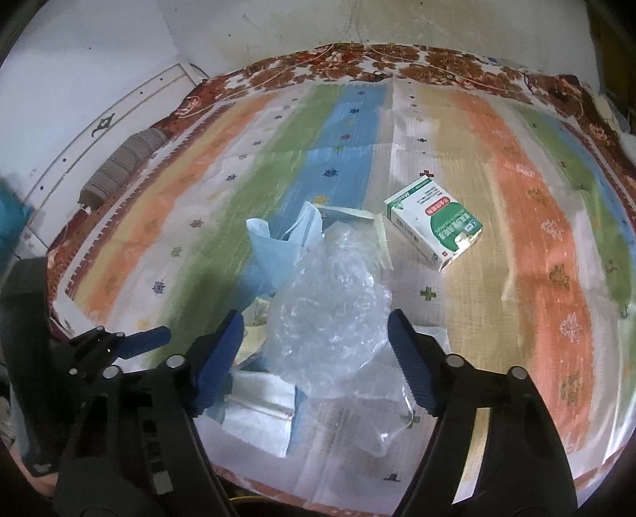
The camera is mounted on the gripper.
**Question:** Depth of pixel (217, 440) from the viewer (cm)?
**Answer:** 16.4

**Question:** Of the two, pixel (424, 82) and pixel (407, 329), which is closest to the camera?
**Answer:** pixel (407, 329)

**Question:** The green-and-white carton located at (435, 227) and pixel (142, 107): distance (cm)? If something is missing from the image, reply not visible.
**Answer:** 127.1

